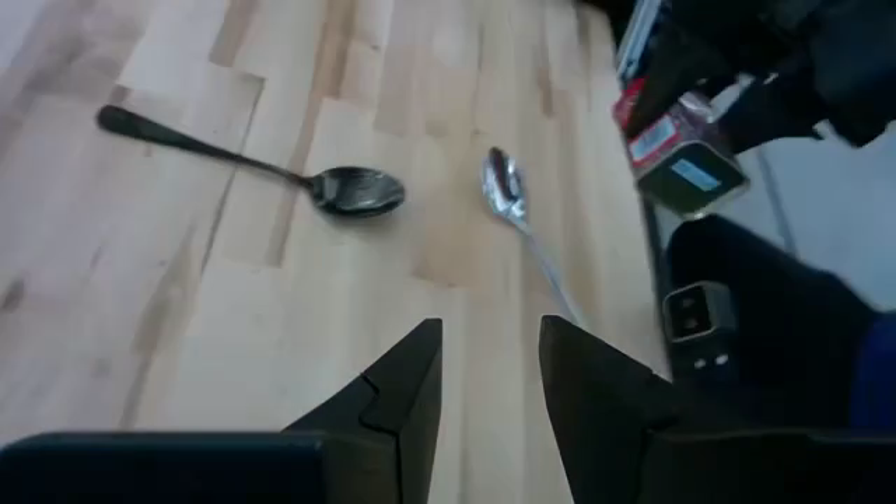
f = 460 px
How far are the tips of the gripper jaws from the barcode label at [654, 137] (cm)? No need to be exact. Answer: 24
